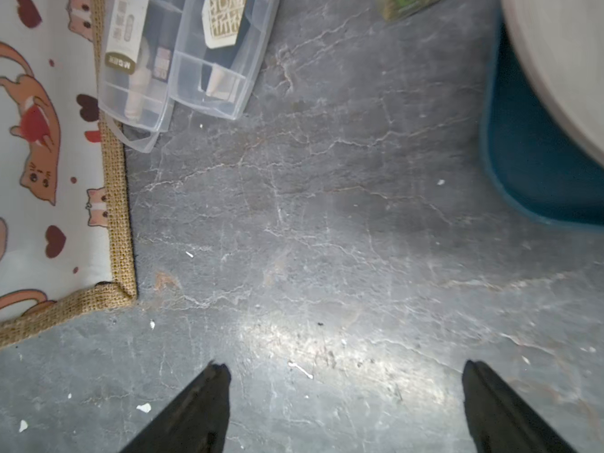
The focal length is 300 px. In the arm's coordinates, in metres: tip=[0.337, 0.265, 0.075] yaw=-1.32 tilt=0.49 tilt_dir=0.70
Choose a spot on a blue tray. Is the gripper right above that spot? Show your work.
Blue tray: at (549, 179)
Going straight down, the gripper lands at: (376, 306)
Error right in the image ≈ 0.077 m
Error up in the image ≈ 0.061 m
Image right, in the arm's axes = (cos(yaw), sin(yaw)) = (cos(-1.32), sin(-1.32)) = (0.248, -0.969)
Image up, in the arm's axes = (-sin(yaw), cos(yaw)) = (0.969, 0.248)
Move = error right × image right + error up × image up = 0.077 × (0.248, -0.969) + 0.061 × (0.969, 0.248) = (0.078, -0.059) m
New position = tip + move = (0.337, 0.265) + (0.078, -0.059) = (0.415, 0.206) m
Length of the move = √(0.078² + (-0.059)²) = 0.098 m
Lined up (within 0.02 m)? 0.098 ≥ 0.02, so no
